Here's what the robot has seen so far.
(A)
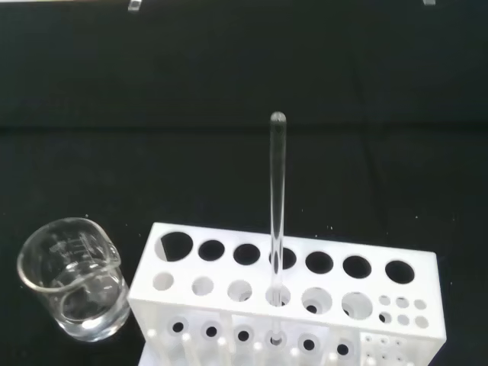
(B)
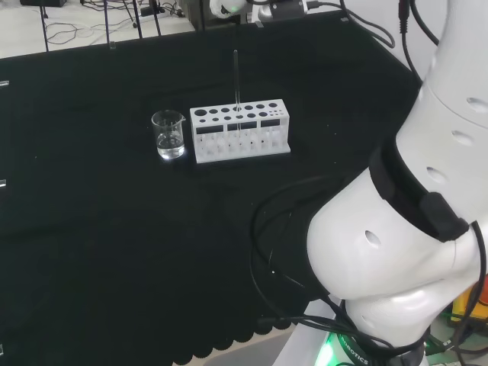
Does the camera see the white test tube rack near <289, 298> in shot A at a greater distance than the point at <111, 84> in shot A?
No.
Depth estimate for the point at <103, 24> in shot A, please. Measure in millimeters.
756 mm.
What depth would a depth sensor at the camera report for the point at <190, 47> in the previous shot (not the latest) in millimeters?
706 mm.
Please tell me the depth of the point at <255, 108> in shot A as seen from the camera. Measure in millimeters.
611 mm.
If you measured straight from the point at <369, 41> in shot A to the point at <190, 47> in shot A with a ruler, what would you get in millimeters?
269 mm.
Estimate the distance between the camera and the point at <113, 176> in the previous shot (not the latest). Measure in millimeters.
541 mm.
